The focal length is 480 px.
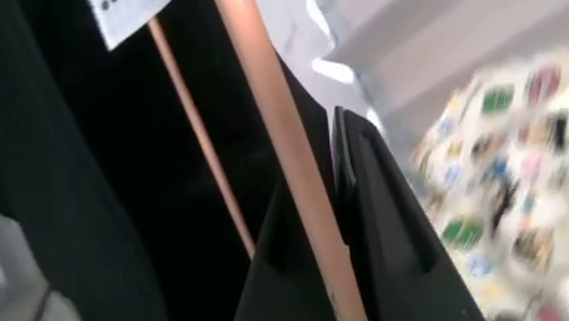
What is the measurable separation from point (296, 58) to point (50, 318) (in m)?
1.038

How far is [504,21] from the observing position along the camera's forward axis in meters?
1.146

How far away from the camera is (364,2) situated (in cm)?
148.2

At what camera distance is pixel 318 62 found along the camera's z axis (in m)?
1.588

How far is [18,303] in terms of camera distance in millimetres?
762

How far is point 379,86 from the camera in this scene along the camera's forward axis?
157.2cm

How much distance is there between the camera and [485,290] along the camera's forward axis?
55.6cm

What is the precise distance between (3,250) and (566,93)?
2.746ft

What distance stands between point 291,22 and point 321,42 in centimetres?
12.0

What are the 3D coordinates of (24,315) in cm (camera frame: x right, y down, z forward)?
(-40.8, 24.3, 76.5)

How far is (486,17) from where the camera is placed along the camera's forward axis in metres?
1.178

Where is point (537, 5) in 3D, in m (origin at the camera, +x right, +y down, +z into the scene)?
(0.579, -0.356, 1.069)

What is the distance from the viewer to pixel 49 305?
809 millimetres

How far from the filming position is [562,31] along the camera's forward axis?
1048 mm

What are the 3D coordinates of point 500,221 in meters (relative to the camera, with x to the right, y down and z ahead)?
(0.250, 0.070, 0.554)
